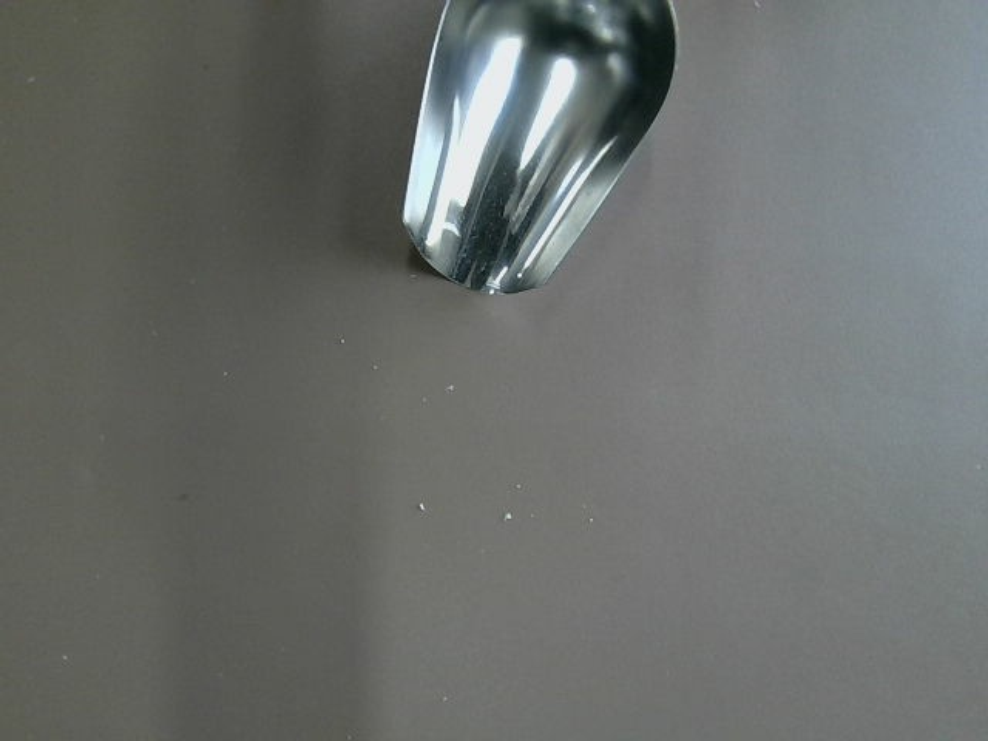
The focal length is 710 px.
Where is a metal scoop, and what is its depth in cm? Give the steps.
Location: (547, 91)
Edge pixels: (420, 119), (629, 155)
Apparent size = sqrt((629 - 420)**2 + (155 - 119)**2) = 212 px
Physical size ~ 9.2 cm
Depth = focal length * physical size / apparent size = 710 * 9.2 / 212 = 30.8 cm
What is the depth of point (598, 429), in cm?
33.2
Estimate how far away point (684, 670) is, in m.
0.333
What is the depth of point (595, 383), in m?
0.332
